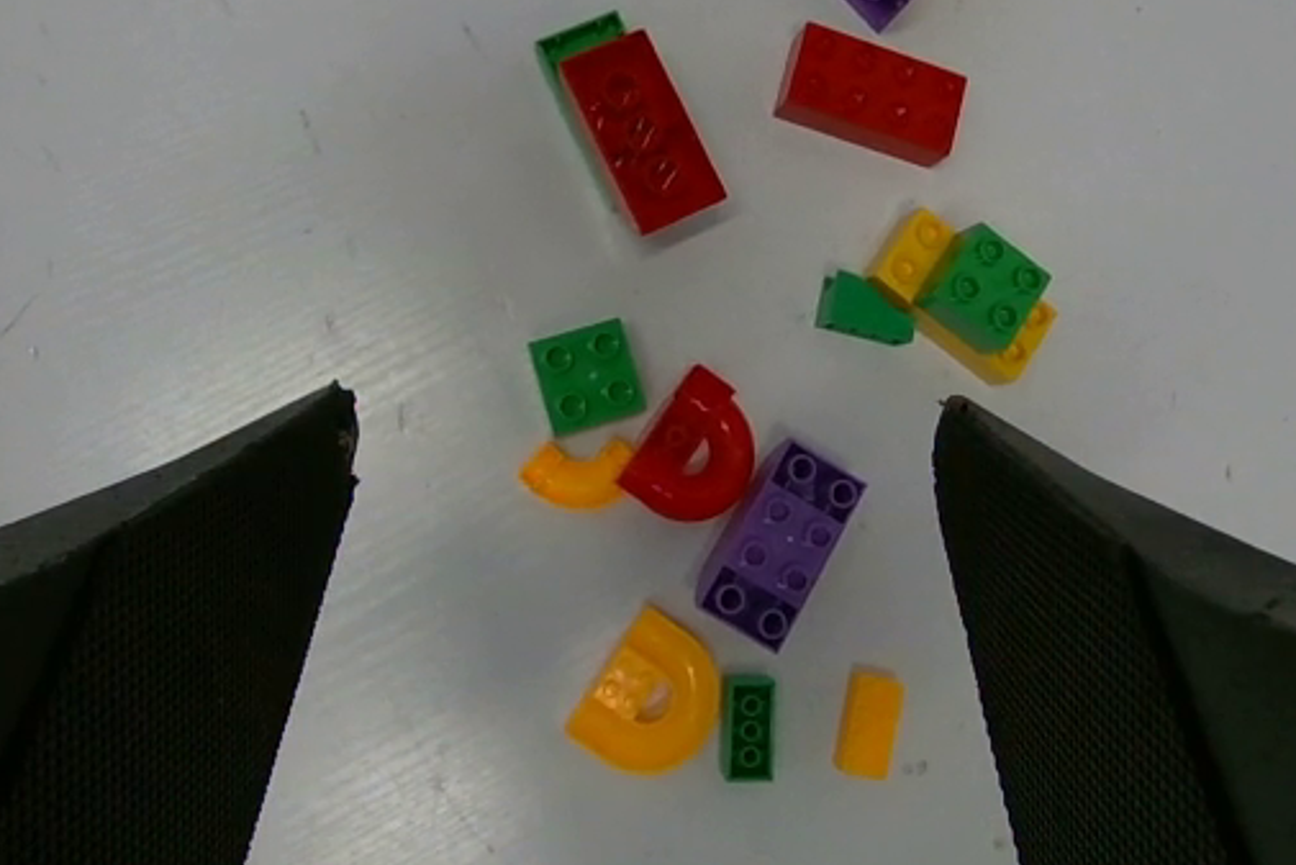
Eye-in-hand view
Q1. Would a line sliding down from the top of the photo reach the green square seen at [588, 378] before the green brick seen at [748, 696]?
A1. Yes.

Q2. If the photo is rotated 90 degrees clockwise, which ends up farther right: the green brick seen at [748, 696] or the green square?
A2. The green square.

